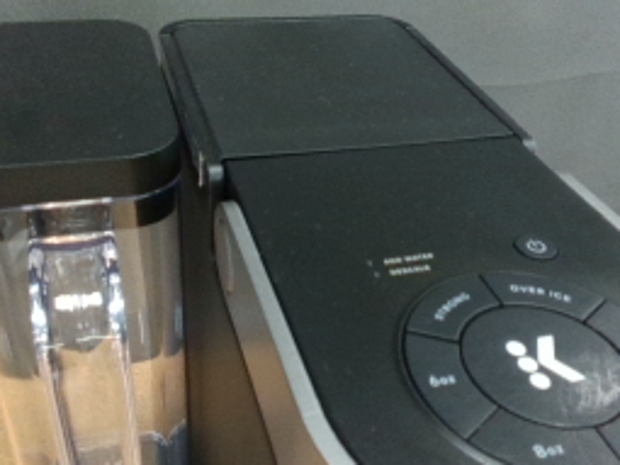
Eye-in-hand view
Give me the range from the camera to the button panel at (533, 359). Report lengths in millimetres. 172
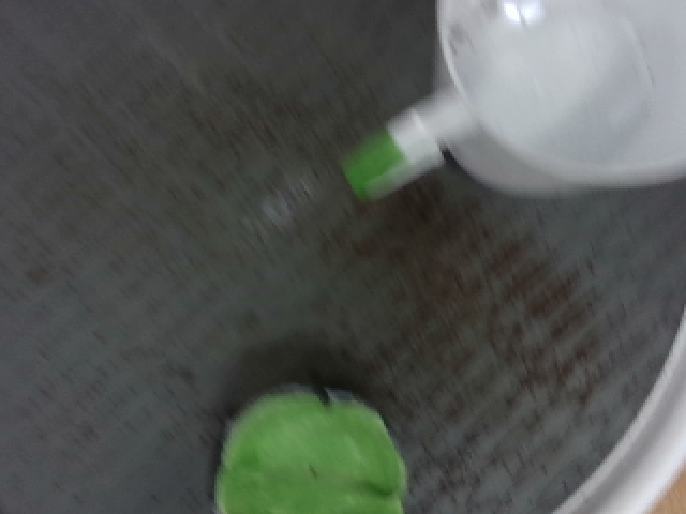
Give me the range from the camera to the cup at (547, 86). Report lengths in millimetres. 203
